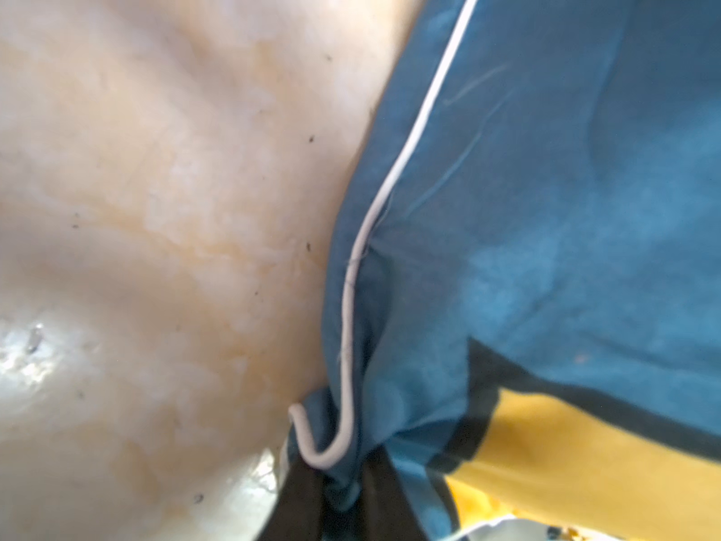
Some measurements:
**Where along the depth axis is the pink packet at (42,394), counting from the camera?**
can't see any pink packet

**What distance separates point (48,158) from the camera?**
approx. 2.5 inches

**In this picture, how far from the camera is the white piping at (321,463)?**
approx. 2.9 inches

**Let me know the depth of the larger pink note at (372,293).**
not in the image

